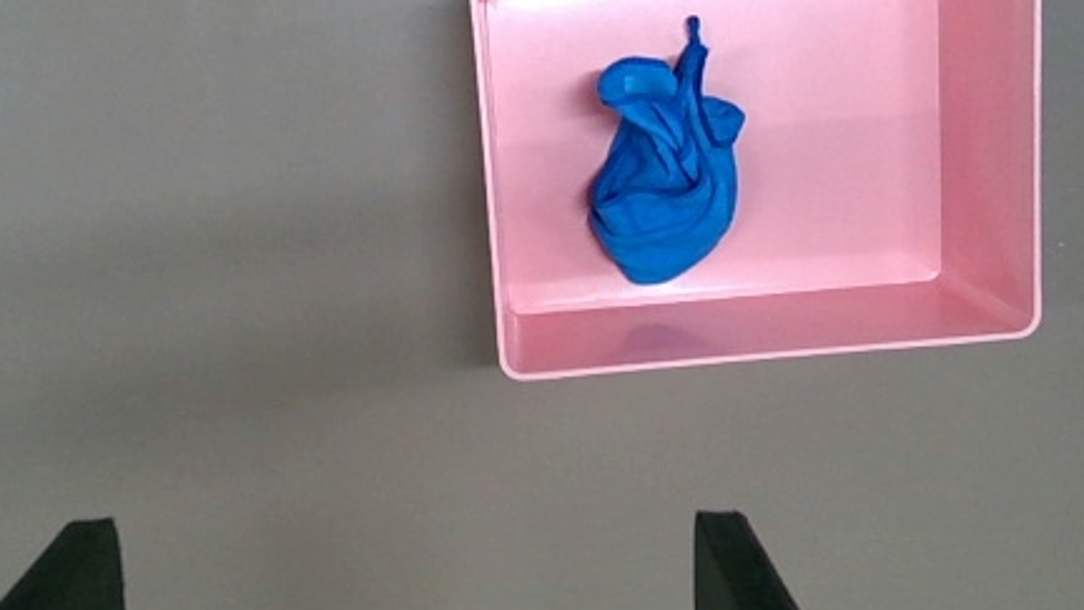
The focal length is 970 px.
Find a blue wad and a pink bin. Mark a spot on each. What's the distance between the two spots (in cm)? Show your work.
Blue wad: pixel (671, 179), depth: about 60.2 cm
Pink bin: pixel (756, 342), depth: about 59.9 cm
Gap in the image plane: about 11.4 cm
Depth gap = 60.2 - 59.9 = 0.3 cm
Total distance = sqrt(gap in the image plane^2 + depth gap^2) = sqrt(11.4^2 + 0.3^2) = 11.4 cm
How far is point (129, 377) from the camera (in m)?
0.673
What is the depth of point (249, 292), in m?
0.665
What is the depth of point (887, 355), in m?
0.677
